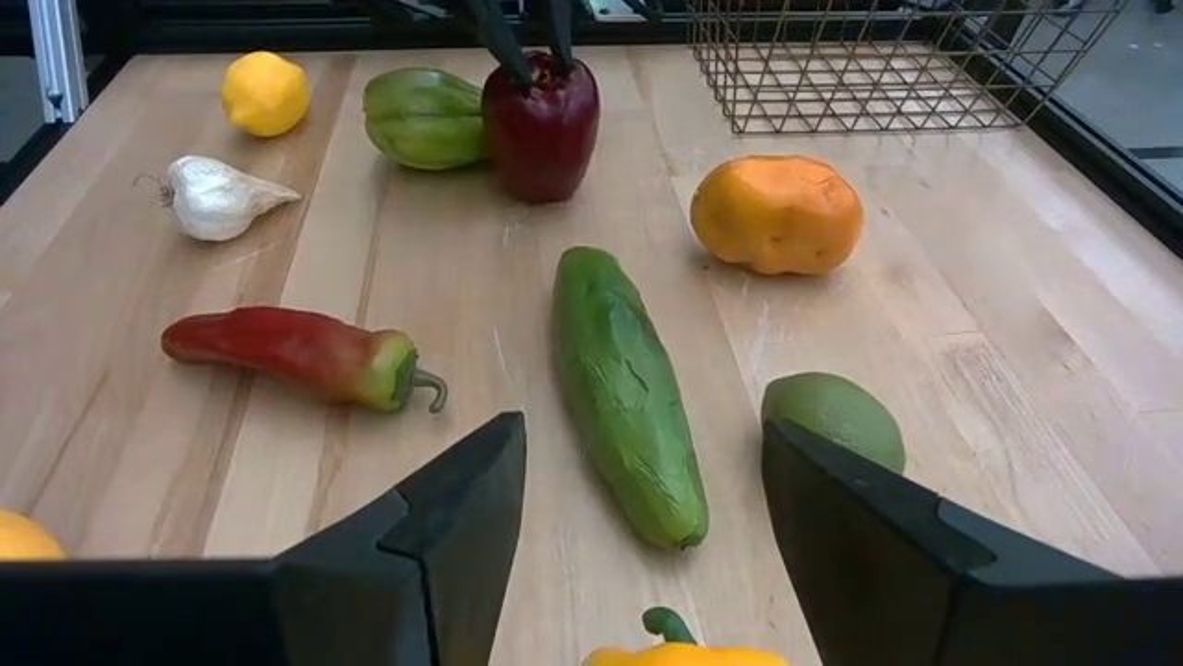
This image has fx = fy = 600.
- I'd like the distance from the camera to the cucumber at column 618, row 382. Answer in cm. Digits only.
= 24.4
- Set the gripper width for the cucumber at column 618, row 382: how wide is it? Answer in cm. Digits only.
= 4.8
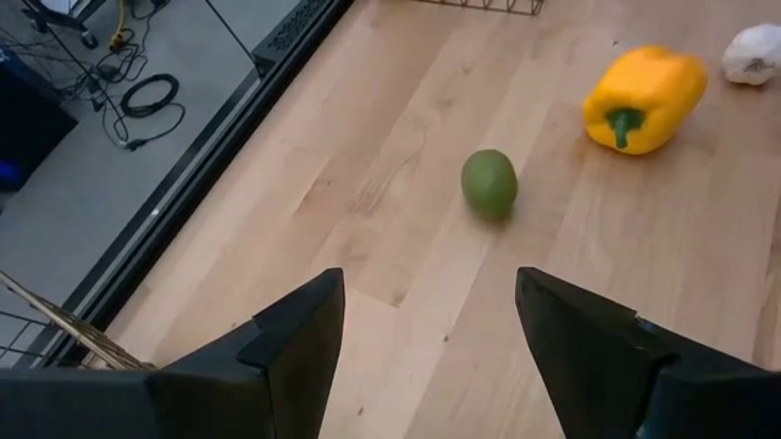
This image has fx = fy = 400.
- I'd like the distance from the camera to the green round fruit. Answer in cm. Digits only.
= 31.7
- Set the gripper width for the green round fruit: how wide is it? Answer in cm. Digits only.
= 4.4
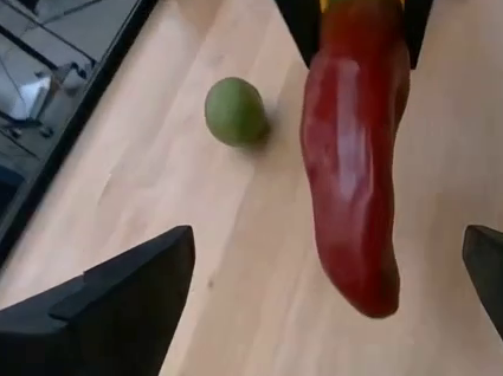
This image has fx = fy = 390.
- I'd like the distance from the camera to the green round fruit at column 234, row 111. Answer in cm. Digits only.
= 28.5
